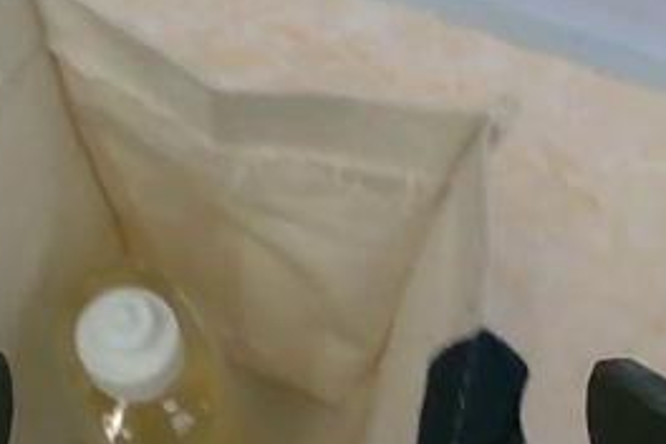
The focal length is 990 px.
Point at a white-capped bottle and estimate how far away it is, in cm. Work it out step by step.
Pixel: (160, 427)
Edges: (84, 431), (228, 393)
Apparent size = √((228 - 84)² + (431 - 393)²) = 149 px
True size ≈ 4.7 cm
Depth = focal length × true size / apparent size = 990 × 4.7 / 149 = 31.2 cm
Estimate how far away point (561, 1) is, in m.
0.575
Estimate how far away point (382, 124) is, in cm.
26.0
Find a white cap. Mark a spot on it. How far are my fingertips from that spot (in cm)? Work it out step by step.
Where the fingertips would meet: at (299, 369), depth ≈ 14.9 cm
White cap: at (127, 334), depth ≈ 28.3 cm
Forward = object depth - fingertip depth = 28.3 - 14.9 = 13.4 cm
Right of the fingertips ≈ -5.3 cm
Down from the fingertips ≈ 0.8 cm
Straight-line distance = √(forward² + right² + down²) = √(13.4² + (-5.3)² + 0.8²) = 14.4 cm
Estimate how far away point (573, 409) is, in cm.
47.4
